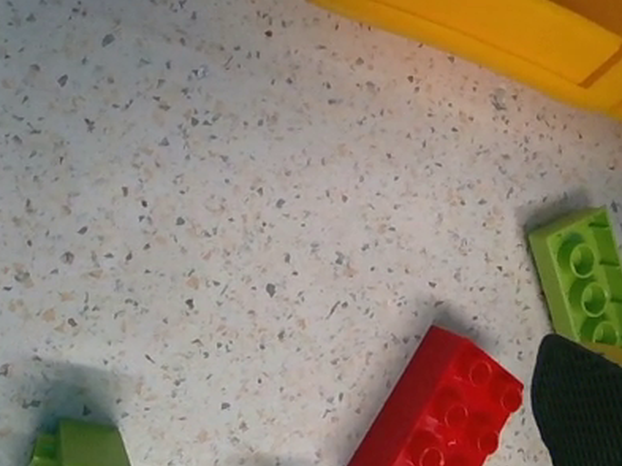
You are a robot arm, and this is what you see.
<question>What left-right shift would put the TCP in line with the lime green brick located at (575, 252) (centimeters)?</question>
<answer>right 12.9 cm</answer>
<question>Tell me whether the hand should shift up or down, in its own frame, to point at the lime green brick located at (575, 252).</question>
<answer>down</answer>
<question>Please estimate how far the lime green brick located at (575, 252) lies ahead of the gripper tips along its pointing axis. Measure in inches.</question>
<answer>5.0 in</answer>
